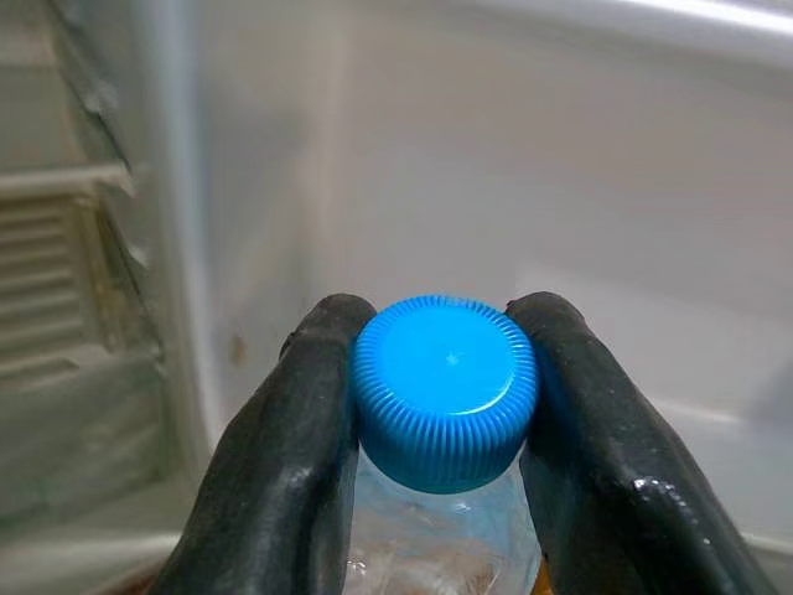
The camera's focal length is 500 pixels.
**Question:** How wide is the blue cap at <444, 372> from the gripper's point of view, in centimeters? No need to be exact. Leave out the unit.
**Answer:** 3

